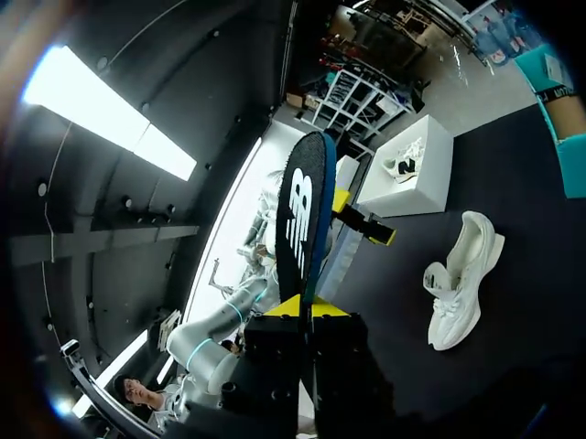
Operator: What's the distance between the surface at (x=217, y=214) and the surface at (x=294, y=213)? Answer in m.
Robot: 4.87
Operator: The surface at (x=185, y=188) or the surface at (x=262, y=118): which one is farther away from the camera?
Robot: surface at (x=262, y=118)
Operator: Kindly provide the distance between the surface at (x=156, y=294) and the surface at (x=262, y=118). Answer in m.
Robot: 5.45
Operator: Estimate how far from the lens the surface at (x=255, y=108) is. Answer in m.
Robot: 4.45
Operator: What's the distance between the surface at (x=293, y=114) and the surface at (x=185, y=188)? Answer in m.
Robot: 3.36
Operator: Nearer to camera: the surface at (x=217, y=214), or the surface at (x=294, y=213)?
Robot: surface at (x=294, y=213)
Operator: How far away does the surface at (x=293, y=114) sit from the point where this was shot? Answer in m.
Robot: 4.61
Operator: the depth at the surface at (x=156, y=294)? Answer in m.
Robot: 3.60
